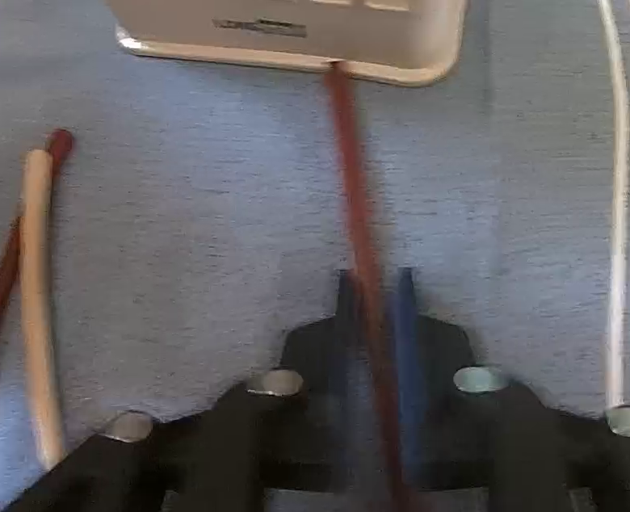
Question: Where in the image do you see a dark red chopstick, and how far from the camera (in mm)?
Answer: x=354, y=186, 144 millimetres

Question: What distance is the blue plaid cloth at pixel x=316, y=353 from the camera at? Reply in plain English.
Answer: I don't see the blue plaid cloth anywhere in the frame.

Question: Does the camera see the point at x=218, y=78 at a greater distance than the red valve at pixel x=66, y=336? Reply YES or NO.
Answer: I can't answer that: there isn't a red valve in the photo.

Question: Checking: how far is the point at x=355, y=300 from my camera right now? Reply in plain English.
Answer: It's about 118 millimetres away.

